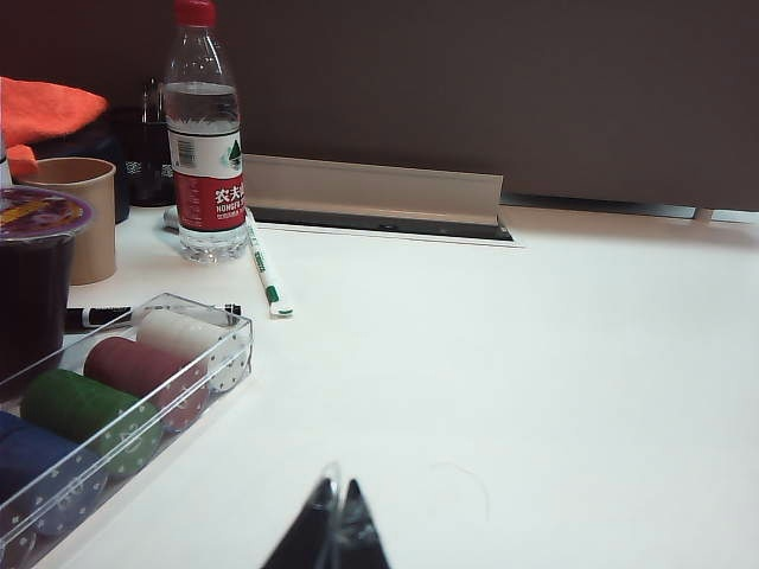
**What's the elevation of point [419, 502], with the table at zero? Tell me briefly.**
It's 0.0 centimetres up.

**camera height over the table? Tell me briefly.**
The camera is at 23.5 centimetres.

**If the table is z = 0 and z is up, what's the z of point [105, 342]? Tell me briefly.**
It's 4.1 centimetres up.

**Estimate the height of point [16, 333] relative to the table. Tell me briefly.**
Its height is 5.5 centimetres.

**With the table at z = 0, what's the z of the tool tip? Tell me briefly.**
I'd estimate 15.8 centimetres.

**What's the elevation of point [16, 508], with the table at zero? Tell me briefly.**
Its height is 3.9 centimetres.

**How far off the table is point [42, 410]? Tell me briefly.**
It's 3.6 centimetres up.

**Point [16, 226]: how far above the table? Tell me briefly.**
It's 11.5 centimetres up.

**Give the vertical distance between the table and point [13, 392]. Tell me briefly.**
It's 3.2 centimetres up.

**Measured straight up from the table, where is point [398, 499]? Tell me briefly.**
Its height is 0.0 centimetres.

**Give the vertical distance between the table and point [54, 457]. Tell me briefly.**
It's 3.9 centimetres up.

